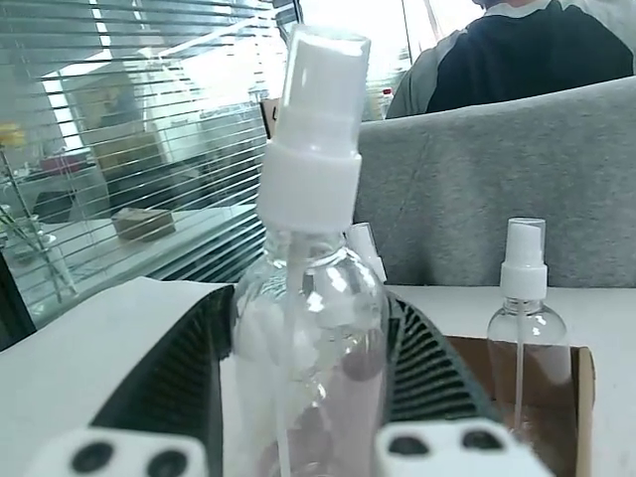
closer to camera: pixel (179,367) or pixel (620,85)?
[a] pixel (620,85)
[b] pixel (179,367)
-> b
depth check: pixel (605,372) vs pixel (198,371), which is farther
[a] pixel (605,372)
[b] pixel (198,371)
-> a
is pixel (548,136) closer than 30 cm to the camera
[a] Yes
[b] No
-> b
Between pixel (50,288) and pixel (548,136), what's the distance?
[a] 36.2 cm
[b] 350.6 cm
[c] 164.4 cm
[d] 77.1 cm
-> d
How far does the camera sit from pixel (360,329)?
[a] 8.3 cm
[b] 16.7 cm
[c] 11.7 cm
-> c
